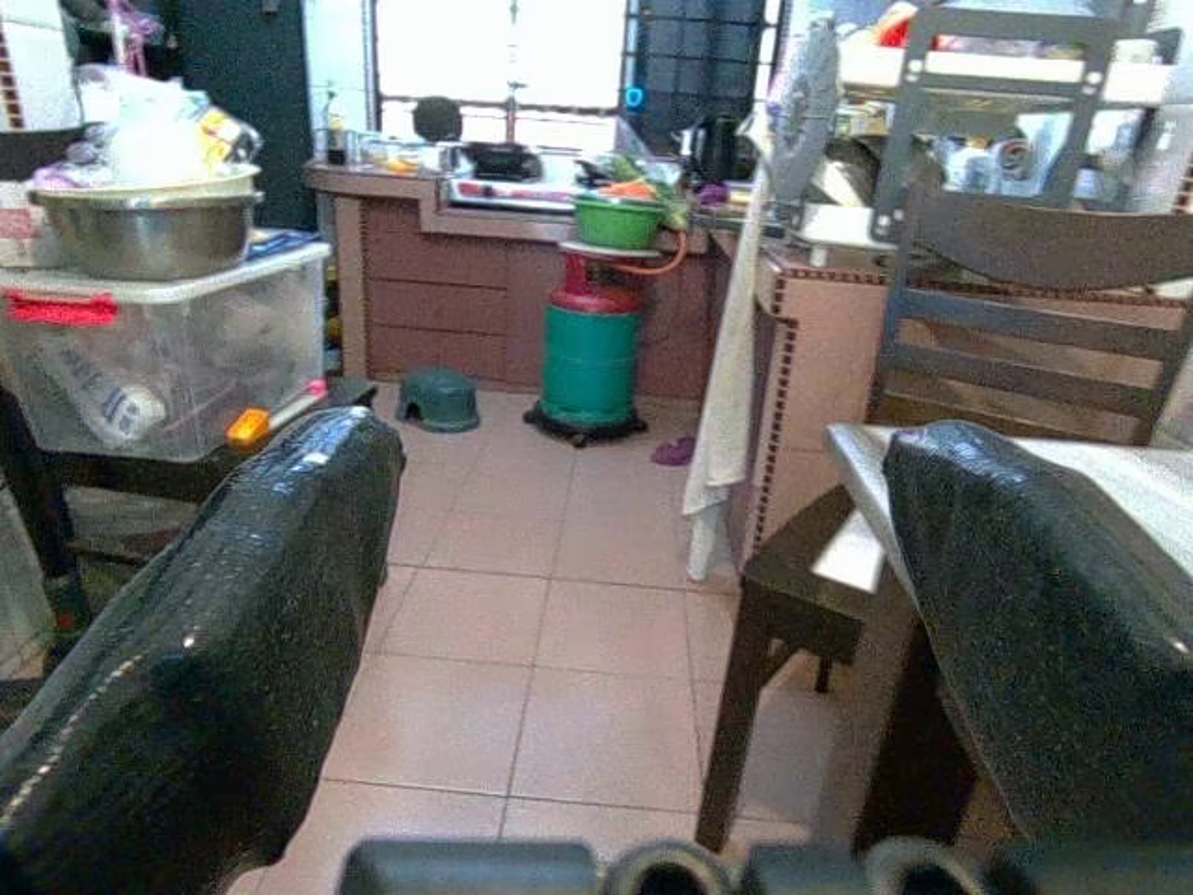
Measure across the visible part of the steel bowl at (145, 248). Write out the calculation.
True size ≈ 10.1 cm
Opposite edges: (145, 278), (146, 198)
Size in pixels = √((146 − 145)² + (278 − 198)²) = 80 px
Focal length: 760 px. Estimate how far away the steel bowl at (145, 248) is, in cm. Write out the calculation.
Depth = focal length × true size ÷ size in pixels = 760 × 10.1 ÷ 80 = 96.0 cm
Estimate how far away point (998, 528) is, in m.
0.076
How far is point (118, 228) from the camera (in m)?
0.937
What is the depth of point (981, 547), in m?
0.079
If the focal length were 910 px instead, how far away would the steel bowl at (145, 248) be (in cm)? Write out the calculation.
Depth = focal length × true size ÷ size in pixels = 910 × 10.1 ÷ 80 = 114.9 cm
